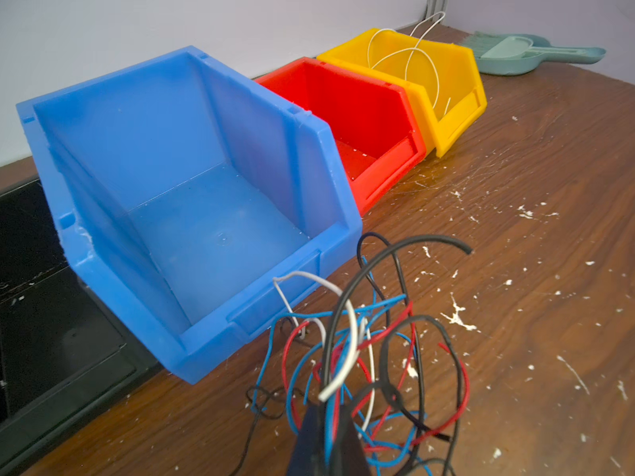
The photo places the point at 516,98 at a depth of 42 centimeters.
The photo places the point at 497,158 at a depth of 33 centimeters.
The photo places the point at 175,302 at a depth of 22 centimeters.
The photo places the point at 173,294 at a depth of 23 centimeters.
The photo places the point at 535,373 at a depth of 18 centimeters.
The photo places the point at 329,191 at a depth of 20 centimeters.
